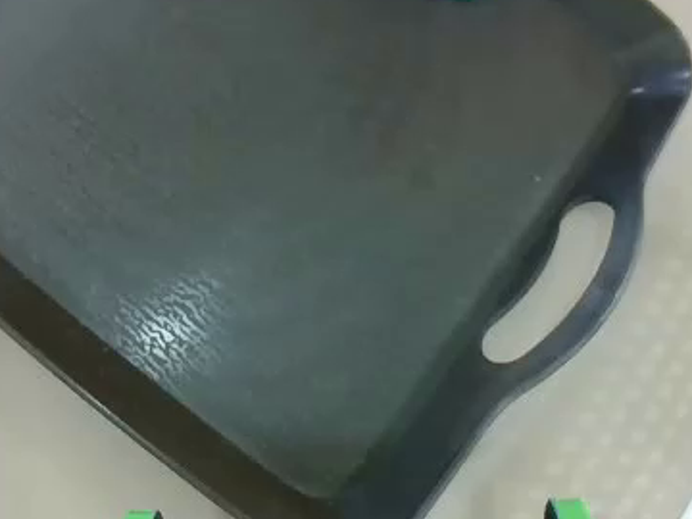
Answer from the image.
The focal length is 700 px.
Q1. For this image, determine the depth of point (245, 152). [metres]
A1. 0.274 metres.

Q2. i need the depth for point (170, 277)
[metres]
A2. 0.258 metres.

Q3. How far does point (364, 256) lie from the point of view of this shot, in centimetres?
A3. 27.2 centimetres.

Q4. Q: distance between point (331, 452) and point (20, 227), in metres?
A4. 0.148 metres.

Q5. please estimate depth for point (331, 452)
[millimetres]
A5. 253 millimetres.

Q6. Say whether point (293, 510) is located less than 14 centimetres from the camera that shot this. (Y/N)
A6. N.

